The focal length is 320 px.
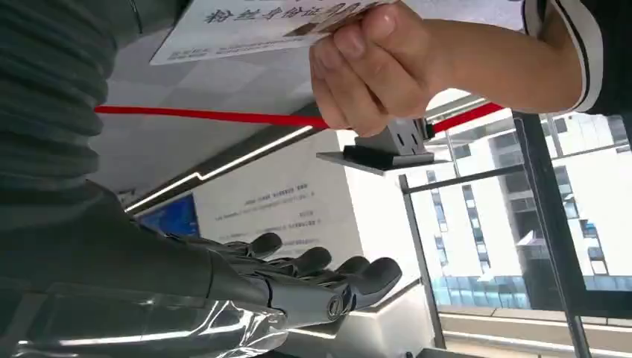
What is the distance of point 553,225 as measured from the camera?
264.0 centimetres

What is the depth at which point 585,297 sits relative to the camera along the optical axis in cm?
255.4
